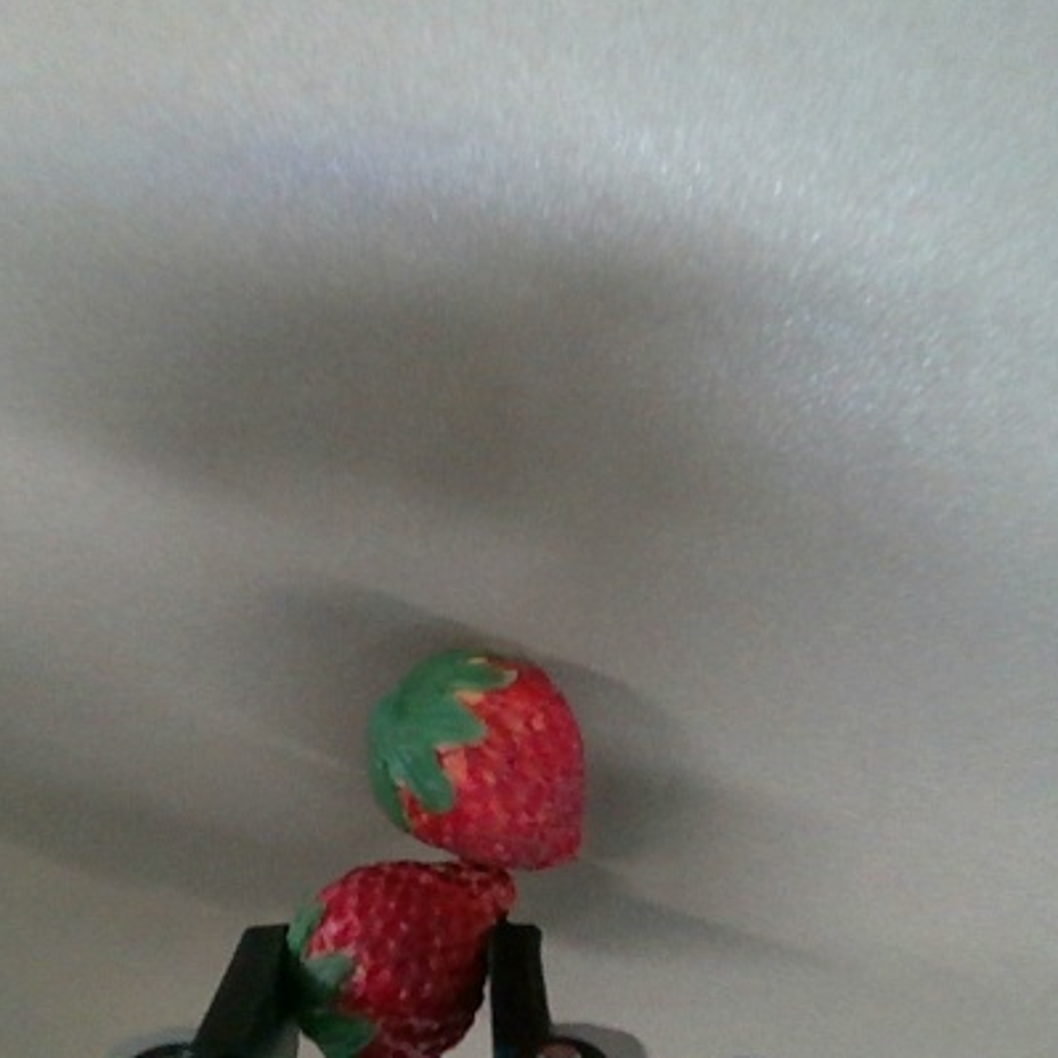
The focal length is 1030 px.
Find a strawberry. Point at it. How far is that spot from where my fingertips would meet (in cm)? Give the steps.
Where the fingertips would meet: pixel (392, 998), depth: about 16.4 cm
Strawberry: pixel (473, 738), depth: about 14.8 cm
Forward = object depth - fingertip depth = 14.8 - 16.4 = -1.6 cm
Right of the fingertips: about 1.3 cm
Down from the fingertips: about -4.3 cm
Total distance = sqrt(forward^2 + right^2 + down^2) = sqrt((-1.6)^2 + 1.3^2 + (-4.3)^2) = 4.8 cm
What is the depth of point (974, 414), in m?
0.145
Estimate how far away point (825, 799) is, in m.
0.165
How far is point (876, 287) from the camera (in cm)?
14.2
